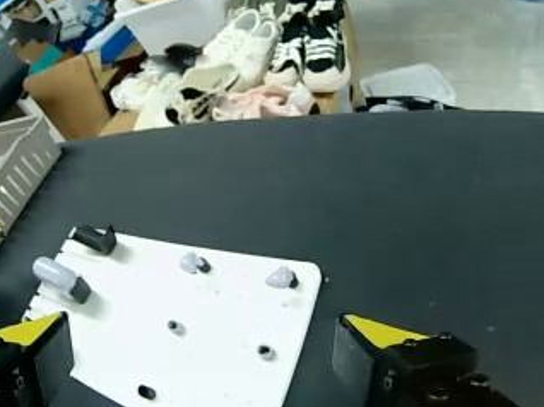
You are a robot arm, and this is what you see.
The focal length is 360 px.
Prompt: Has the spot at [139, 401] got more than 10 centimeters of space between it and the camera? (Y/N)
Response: Y

